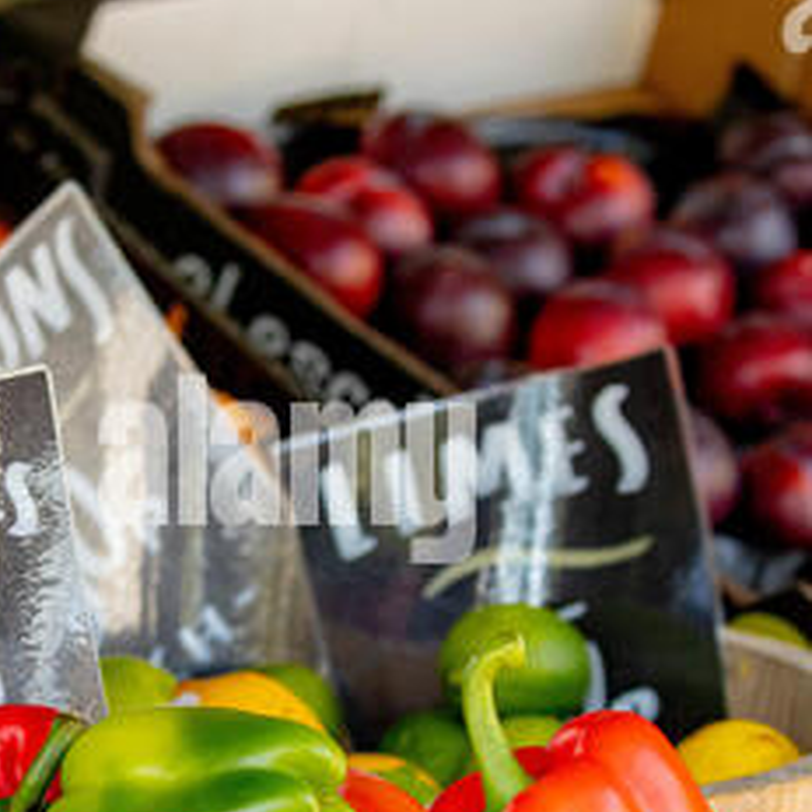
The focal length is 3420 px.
farther of the small chalkboard sign @ (131, 449) and the bell pepper stem @ (491, 726) - The small chalkboard sign.
the green bell pepper @ (215, 785) camera depth - 897 mm.
